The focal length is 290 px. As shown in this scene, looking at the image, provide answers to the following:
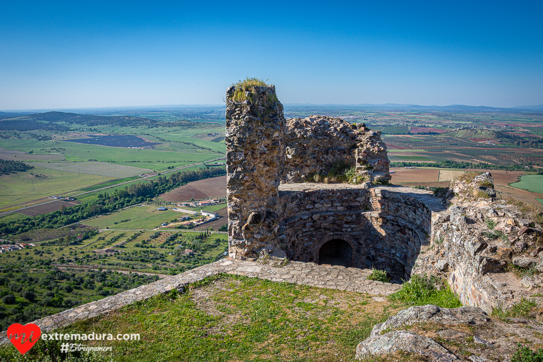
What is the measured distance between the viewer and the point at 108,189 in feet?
203

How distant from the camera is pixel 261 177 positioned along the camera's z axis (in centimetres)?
802

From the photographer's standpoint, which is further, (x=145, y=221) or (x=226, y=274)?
(x=145, y=221)

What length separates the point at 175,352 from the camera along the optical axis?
4125 mm

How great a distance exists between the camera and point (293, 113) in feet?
225

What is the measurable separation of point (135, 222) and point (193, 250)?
18258mm

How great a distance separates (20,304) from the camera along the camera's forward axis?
1681cm

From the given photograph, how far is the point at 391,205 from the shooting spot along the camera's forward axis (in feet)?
32.8

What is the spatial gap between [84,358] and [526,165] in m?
34.9

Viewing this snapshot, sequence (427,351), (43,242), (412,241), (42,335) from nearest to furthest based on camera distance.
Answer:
(427,351), (42,335), (412,241), (43,242)

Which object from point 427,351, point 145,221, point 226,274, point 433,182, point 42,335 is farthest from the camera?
point 145,221

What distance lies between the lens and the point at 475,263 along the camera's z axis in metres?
4.52

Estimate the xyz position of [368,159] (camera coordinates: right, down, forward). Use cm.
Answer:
(380, -85, 1155)

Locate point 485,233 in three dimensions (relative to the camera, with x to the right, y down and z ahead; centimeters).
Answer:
(363, 89, 497)

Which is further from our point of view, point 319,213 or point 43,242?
point 43,242

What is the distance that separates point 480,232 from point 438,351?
3.03 meters

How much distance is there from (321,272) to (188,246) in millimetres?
28108

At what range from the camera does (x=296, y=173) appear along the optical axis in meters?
12.1

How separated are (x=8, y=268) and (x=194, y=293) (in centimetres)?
2932

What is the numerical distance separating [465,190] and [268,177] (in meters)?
5.48

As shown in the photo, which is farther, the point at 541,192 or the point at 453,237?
the point at 541,192

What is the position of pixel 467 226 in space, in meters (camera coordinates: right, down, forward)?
(3.57, 0.82, 5.36)

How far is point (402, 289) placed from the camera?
5625mm
